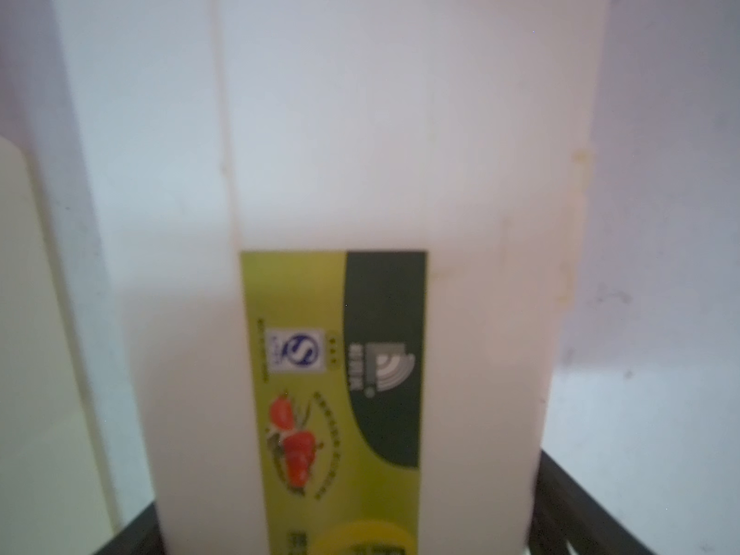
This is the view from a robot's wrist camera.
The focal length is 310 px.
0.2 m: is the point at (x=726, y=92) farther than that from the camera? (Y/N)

N.

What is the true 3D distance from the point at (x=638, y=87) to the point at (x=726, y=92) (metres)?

0.030 m.

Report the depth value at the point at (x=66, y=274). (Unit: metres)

0.103 m.

